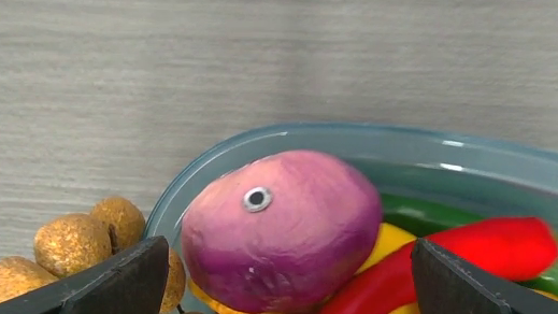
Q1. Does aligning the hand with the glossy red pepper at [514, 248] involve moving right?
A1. yep

